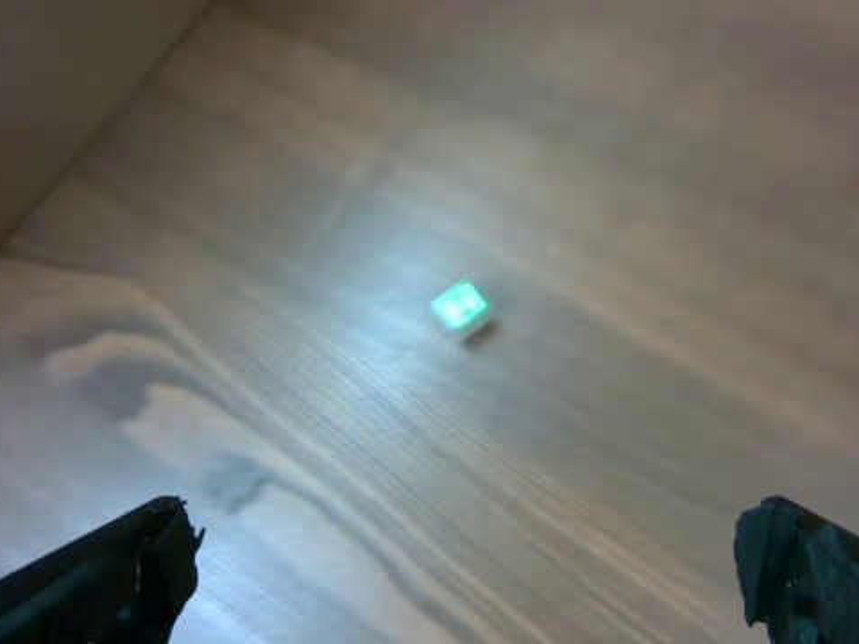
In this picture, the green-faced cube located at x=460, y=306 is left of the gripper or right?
left
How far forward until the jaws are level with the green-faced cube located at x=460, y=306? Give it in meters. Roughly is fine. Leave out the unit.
0.32
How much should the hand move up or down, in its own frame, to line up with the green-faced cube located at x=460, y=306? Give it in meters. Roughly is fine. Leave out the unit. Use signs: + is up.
-0.11
